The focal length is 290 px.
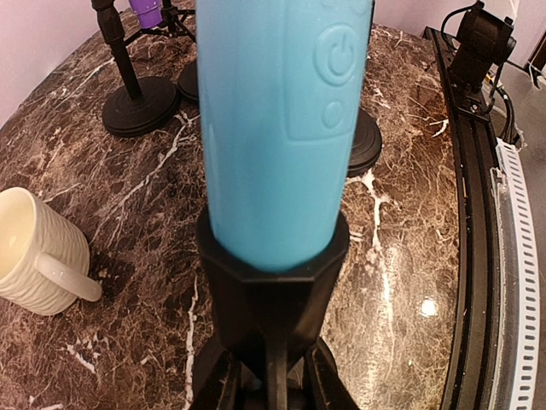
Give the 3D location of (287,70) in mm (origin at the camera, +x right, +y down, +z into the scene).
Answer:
(4, -22, 43)

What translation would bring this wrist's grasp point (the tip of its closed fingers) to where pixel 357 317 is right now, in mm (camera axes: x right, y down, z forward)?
(74, 39, 134)

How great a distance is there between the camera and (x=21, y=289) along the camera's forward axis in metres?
0.168

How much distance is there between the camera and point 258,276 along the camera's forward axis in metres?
0.062

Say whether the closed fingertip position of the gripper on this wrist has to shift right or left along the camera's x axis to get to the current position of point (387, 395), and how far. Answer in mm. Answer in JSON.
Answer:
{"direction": "right", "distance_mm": 98}

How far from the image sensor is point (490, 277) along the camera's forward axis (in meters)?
0.239

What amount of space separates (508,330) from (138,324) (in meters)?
0.355

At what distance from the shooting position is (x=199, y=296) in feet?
0.774

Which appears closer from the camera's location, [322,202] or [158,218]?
[322,202]

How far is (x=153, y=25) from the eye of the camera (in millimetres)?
253

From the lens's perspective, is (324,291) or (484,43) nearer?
(324,291)

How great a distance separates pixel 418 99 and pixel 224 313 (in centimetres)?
41.7

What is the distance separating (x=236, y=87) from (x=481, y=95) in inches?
20.30

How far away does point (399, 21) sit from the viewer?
1.724 feet

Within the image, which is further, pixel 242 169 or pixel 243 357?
pixel 243 357

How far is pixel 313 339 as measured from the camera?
79mm

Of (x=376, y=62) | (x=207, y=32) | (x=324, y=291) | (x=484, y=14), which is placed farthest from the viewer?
(x=376, y=62)

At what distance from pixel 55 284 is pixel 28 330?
0.087m

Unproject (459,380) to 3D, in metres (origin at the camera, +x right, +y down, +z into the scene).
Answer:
(0.176, 0.158, 0.193)

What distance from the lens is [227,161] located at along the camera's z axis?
0.177 feet

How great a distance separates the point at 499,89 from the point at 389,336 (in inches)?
18.14

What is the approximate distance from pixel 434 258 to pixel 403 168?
0.351ft

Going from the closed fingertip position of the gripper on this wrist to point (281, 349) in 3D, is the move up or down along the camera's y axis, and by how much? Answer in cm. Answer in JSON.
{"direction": "up", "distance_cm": 1.6}

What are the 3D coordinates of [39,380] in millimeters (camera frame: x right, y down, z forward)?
(-216, 166, 185)

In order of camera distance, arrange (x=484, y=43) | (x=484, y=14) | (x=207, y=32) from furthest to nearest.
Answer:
(x=484, y=43), (x=484, y=14), (x=207, y=32)

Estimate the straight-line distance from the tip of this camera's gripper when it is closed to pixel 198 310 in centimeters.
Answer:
15.4

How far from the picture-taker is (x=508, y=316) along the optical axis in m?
0.213
